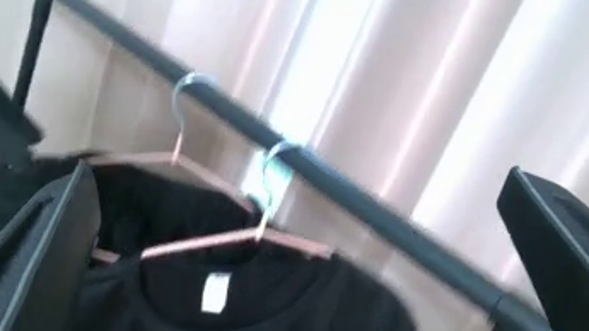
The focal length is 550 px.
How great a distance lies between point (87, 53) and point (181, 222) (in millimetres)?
343

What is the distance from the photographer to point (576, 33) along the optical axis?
0.446m

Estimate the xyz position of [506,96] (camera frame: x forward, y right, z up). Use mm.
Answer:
(475, 175, 56)

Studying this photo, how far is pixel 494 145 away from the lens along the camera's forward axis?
1.596ft

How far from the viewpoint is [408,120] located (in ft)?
1.717

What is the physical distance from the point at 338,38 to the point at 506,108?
0.171m

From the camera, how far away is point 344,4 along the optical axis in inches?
21.45

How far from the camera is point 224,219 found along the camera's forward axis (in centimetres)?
59.6

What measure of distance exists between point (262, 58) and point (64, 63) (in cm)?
36.8

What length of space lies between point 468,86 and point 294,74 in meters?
0.182

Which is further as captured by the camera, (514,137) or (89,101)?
(89,101)

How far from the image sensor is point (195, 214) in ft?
1.954

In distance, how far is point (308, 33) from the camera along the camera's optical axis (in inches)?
22.64

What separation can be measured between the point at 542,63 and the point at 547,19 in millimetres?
34

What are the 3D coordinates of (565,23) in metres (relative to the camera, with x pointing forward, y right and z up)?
(0.448, 0.209, 0.109)

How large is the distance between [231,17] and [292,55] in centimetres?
10.3

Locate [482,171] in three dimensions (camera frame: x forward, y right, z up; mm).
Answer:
(496, 165, -6)

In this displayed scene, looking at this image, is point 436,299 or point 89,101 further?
point 89,101

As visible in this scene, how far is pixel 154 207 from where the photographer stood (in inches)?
23.23

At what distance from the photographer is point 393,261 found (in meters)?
0.587
